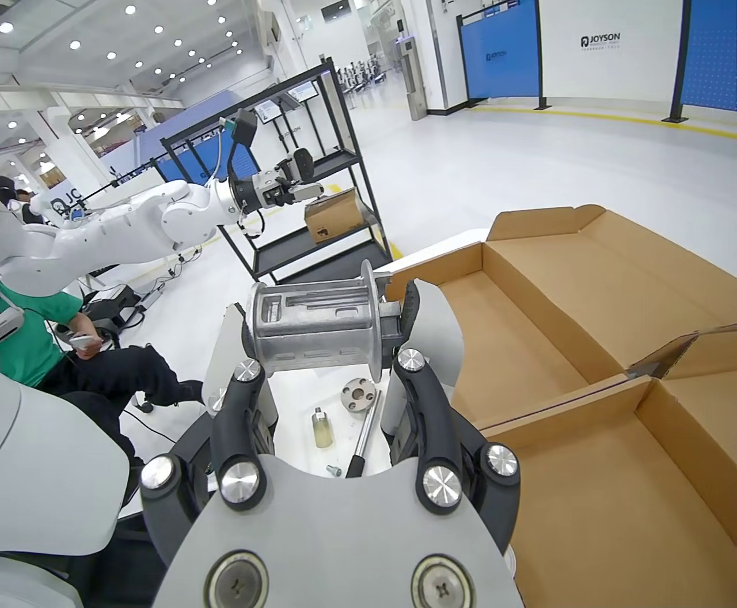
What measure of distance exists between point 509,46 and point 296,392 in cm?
430.7

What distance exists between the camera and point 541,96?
290.4 cm

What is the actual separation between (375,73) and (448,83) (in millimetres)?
1381

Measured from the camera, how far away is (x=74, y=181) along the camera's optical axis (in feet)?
11.57

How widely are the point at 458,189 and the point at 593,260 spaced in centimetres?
199.2

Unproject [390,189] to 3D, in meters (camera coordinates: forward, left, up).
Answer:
(2.633, -0.363, 1.000)

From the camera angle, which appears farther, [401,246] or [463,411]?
[401,246]

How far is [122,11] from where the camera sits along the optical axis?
308.8 centimetres

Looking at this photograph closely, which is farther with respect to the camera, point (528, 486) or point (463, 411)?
point (463, 411)

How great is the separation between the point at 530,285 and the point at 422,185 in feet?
7.59

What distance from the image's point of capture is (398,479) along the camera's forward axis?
60mm

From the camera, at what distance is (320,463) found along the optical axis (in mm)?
384

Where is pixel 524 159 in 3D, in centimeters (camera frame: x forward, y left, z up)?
(221.1, -145.4, 112.5)

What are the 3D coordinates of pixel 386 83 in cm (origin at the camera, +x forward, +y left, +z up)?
(430.4, -56.2, 337.2)

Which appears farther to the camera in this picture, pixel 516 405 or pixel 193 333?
pixel 193 333

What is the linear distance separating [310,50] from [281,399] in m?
5.50

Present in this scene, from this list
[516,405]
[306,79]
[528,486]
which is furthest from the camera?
[306,79]

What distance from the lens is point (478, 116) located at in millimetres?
3420

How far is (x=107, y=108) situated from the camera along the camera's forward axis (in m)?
4.07

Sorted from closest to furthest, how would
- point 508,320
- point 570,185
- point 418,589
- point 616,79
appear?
point 418,589 → point 508,320 → point 570,185 → point 616,79

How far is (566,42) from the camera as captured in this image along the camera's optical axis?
240.2 cm

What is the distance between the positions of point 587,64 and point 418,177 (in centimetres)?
200.7

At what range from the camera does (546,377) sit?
1.180ft
